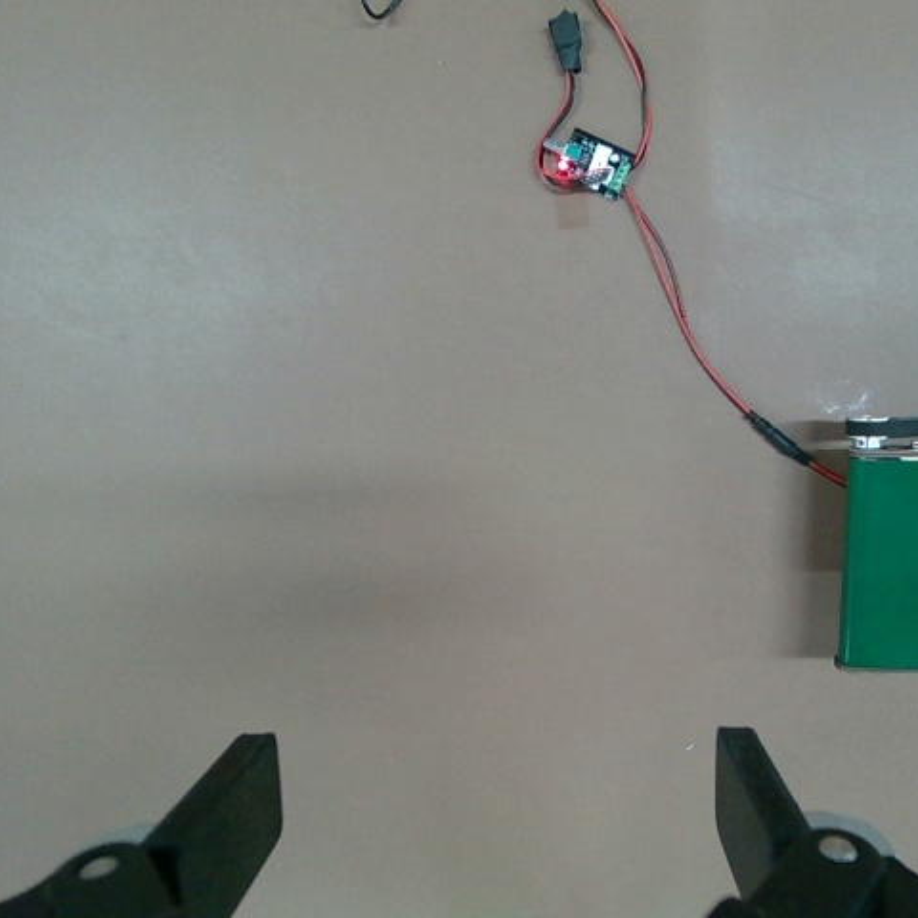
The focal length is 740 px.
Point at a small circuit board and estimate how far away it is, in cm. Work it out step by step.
Location: (601, 163)
Opposite edges: (564, 147), (625, 178)
Apparent size = sqrt((625 - 564)^2 + (178 - 147)^2) = 68 px
Physical size ≈ 4.9 cm
Depth = focal length * physical size / apparent size = 740 * 4.9 / 68 = 53.3 cm
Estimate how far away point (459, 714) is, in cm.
61.4
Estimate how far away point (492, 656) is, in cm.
60.4
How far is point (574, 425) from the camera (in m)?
0.571
